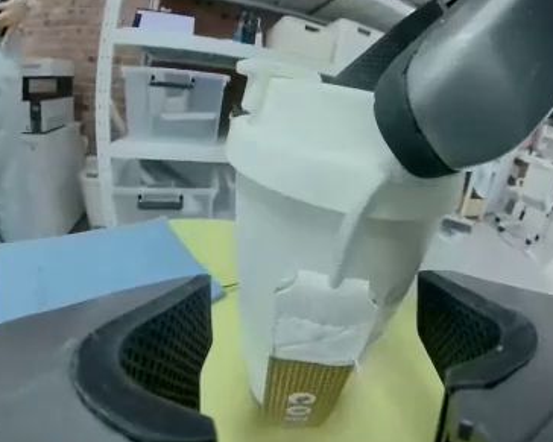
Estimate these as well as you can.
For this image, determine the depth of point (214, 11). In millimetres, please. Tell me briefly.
Relative to the camera, point (214, 11) sits at a depth of 1036 millimetres.
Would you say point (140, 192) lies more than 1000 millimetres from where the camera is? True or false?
false
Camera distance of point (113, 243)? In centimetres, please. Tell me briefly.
The distance from the camera to point (113, 243) is 25.5 centimetres.
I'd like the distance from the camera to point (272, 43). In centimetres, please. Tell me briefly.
The distance between the lens and point (272, 43) is 86.3 centimetres.
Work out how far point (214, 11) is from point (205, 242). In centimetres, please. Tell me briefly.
As the crow flies, point (214, 11) to point (205, 242) is 149.5 centimetres.
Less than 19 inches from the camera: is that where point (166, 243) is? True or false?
true
